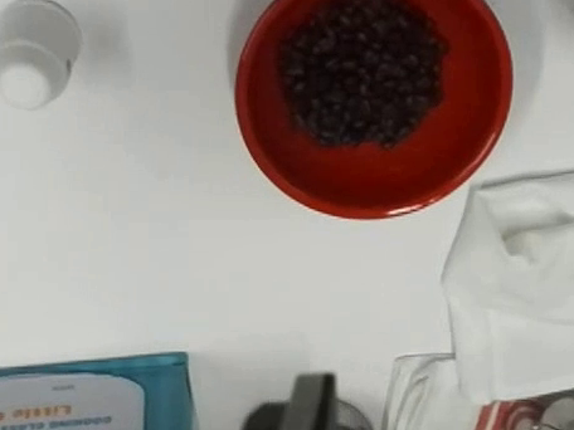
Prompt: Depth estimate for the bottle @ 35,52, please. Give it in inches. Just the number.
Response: 20.3

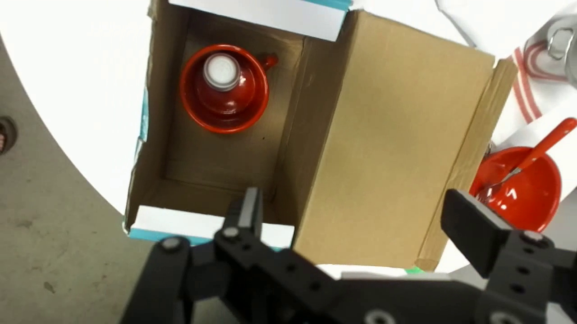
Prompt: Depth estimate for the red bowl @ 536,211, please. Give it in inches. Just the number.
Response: 19.6

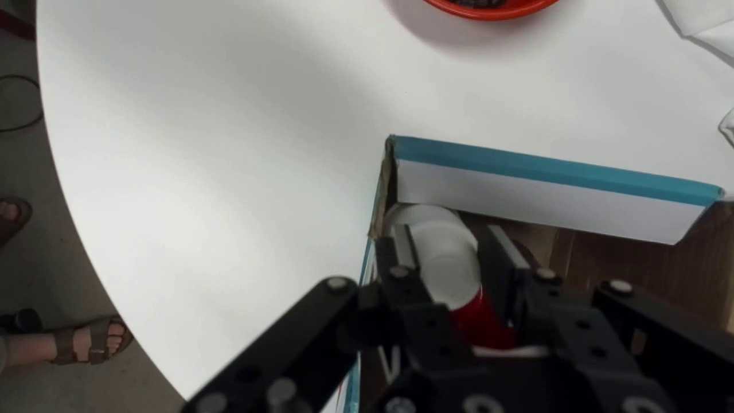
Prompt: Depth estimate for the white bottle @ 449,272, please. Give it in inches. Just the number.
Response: 6.5

